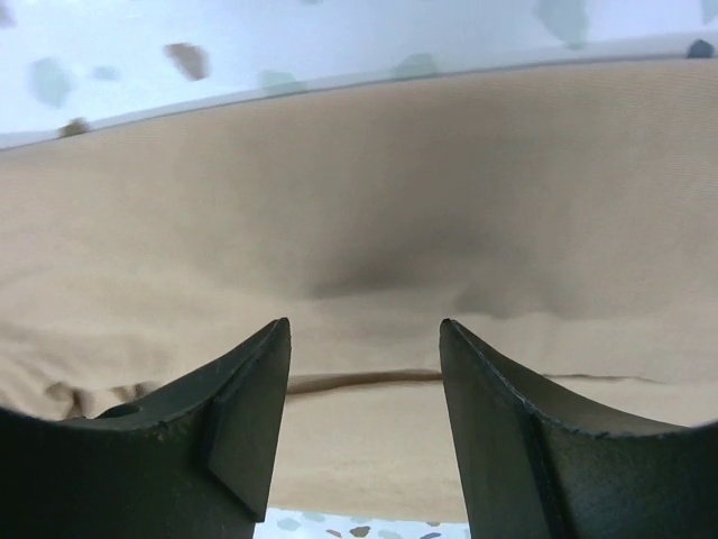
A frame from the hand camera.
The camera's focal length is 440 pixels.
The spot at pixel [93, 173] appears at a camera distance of 14.1 centimetres.
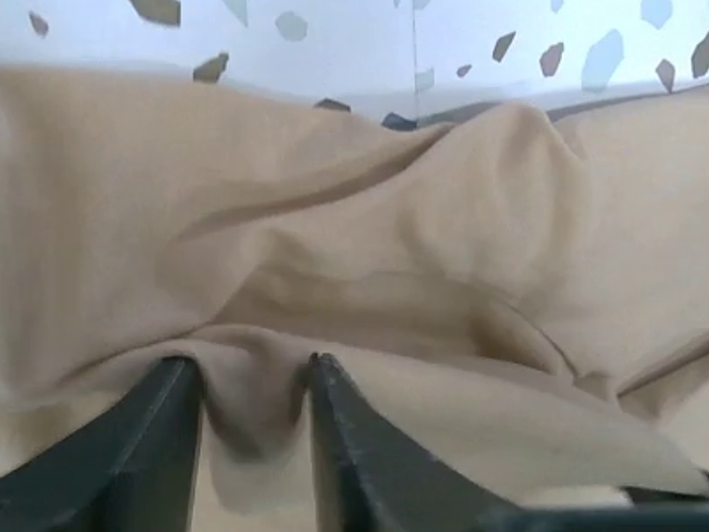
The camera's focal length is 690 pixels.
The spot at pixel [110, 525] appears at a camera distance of 6.7 centimetres.
